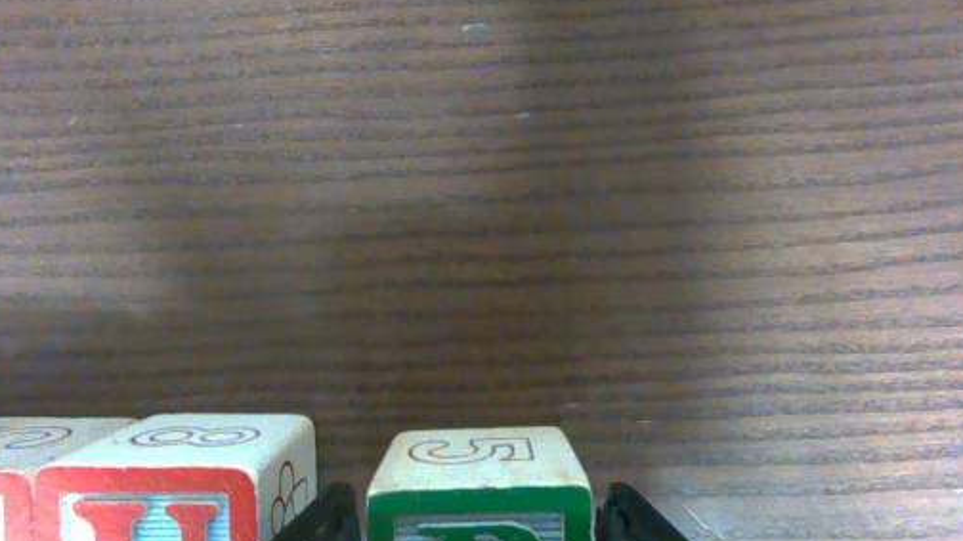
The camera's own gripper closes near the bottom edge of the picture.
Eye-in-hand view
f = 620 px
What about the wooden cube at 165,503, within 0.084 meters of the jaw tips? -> yes
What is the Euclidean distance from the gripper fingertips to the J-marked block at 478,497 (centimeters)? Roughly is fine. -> approx. 2 centimeters
